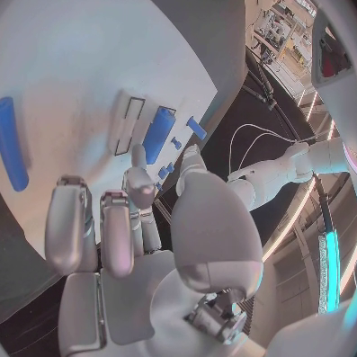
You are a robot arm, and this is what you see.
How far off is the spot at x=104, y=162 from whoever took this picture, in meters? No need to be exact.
It's 0.12 meters away.

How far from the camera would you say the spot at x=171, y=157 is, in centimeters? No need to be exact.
Somewhere near 31 centimeters.

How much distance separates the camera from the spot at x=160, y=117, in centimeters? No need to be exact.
About 13 centimeters.

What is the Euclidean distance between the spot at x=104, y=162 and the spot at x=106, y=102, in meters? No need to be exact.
roughly 0.06 meters

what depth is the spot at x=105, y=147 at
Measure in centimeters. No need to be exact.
The spot at x=105, y=147 sits about 11 centimeters away.

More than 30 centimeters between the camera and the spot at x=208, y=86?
no

